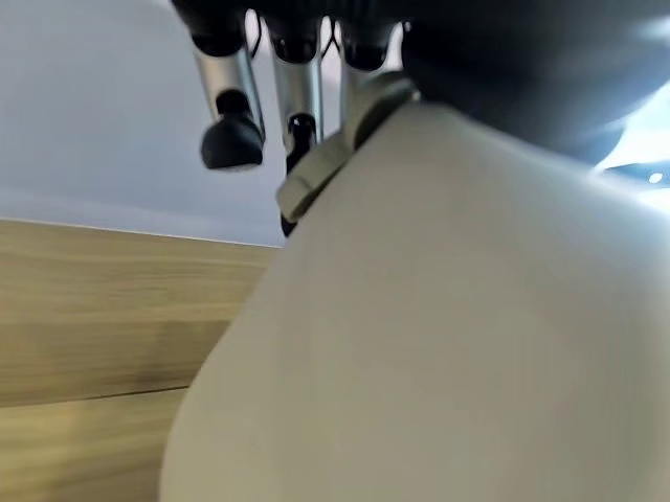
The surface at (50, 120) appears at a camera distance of 5.5 in.
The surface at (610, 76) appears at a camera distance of 1.5 in.
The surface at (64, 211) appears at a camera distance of 5.4 in.
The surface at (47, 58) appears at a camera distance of 5.5 in.
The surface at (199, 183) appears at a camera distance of 6.7 in.
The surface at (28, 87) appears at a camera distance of 5.3 in.
